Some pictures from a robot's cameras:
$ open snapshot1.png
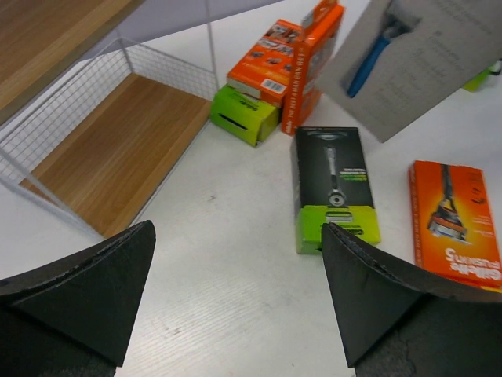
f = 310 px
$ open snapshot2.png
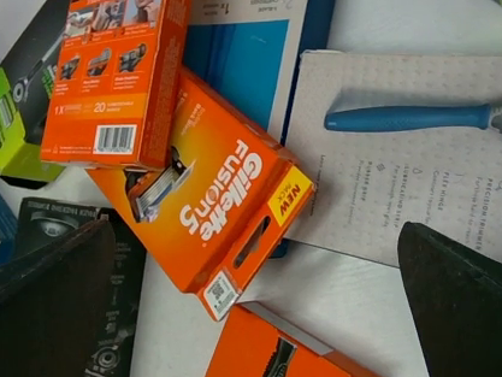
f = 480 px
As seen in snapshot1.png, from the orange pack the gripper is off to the left.
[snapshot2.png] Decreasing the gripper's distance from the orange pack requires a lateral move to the left.
